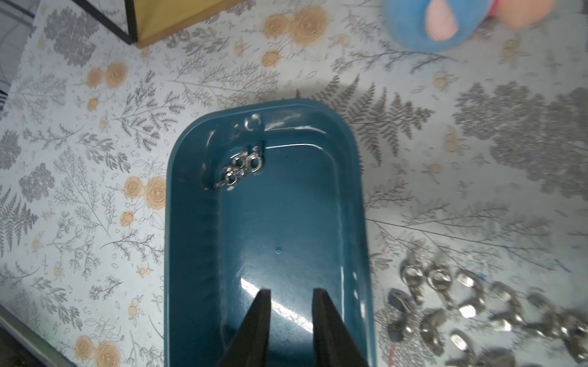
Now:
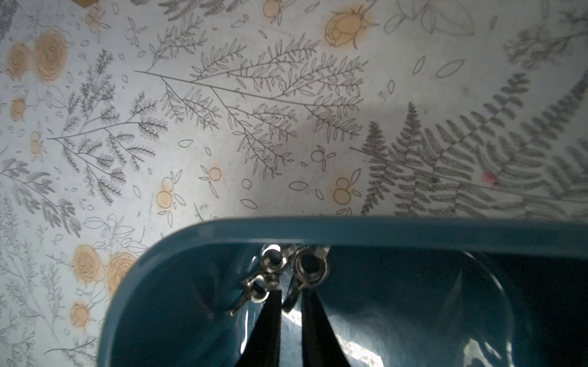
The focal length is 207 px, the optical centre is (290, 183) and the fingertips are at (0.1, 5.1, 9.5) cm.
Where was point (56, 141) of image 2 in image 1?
[117, 120]
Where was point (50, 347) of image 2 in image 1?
[105, 243]
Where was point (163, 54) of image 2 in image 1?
[184, 71]
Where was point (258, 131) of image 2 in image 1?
[231, 106]
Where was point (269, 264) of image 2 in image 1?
[235, 165]
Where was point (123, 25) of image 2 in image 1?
[162, 58]
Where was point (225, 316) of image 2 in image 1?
[214, 188]
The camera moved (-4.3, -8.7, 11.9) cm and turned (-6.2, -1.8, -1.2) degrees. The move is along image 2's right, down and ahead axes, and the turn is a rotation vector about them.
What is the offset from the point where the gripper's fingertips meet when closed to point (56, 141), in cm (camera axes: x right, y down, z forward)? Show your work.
In image 1: (117, 120)
Lens distortion: small
With the camera's turn undone = (117, 120) rotated by (6.2, 1.8, 1.2) degrees = (123, 93)
Shift in x = 123 - 56 = 67 px
Pixels from centre = 123 - 290 = -167 px
Depth = (focal length * move right - pixels from centre * move ahead) / shift = (207 * (-4.3) - (-167) * 11.9) / 67 = (-890.1 - (-1987.3)) / 67 = 1097.2 / 67 = 16.4 cm
Right of the camera ~ -18.7 cm
Down from the camera ~ -3.1 cm
Offset = (right, down, depth) - fingertips = (-18.7, -3.1, 16.4) - (0.1, 5.1, 9.5) = (-18.8, -8.2, 6.9) cm
Between the fingers? no
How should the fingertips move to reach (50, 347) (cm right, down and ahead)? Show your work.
In image 1: (105, 243)
Lens distortion: small
With the camera's turn undone = (105, 243) rotated by (6.2, 1.8, 1.2) degrees = (120, 215)
Shift in y = 215 - 347 = -132 px
Pixels from centre = 215 - 183 = 32 px
Depth = (focal length * move down - pixels from centre * move ahead) / shift = (207 * (-8.7) - 32 * 11.9) / (-132) = (-1800.9 - 380.8) / (-132) = -2181.7 / (-132) = 16.5 cm
Right of the camera ~ -19.3 cm
Down from the camera ~ 12.3 cm
Offset = (right, down, depth) - fingertips = (-19.3, 12.3, 16.5) - (0.1, 5.1, 9.5) = (-19.4, 7.2, 7.0) cm
Between the fingers? no
